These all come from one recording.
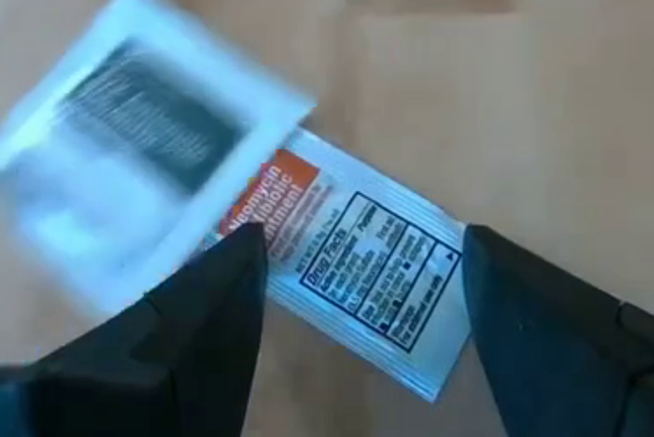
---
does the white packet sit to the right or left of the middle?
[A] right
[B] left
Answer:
B
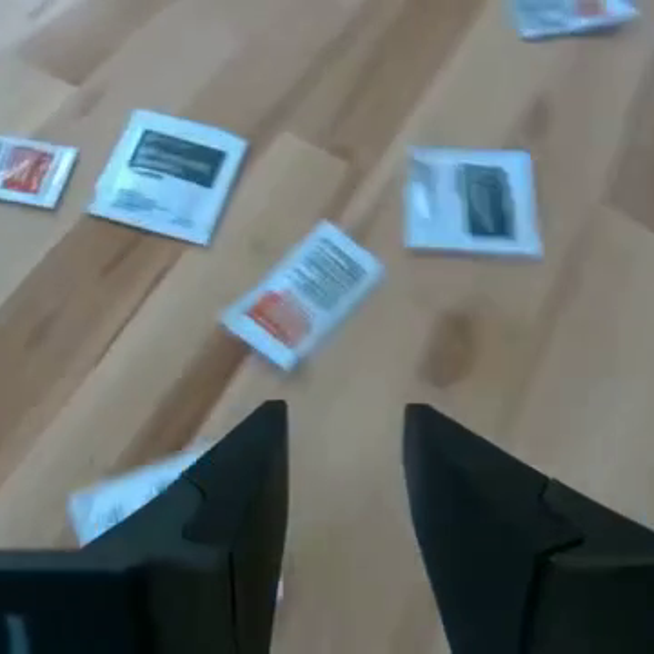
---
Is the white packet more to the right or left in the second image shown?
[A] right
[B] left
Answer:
B
